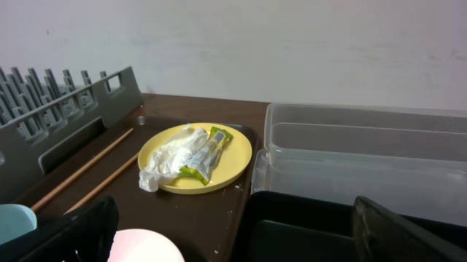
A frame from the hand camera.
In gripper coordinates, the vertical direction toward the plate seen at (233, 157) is down.
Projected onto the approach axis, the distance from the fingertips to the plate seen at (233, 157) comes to 26.5 centimetres.
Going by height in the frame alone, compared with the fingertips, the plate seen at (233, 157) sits higher.
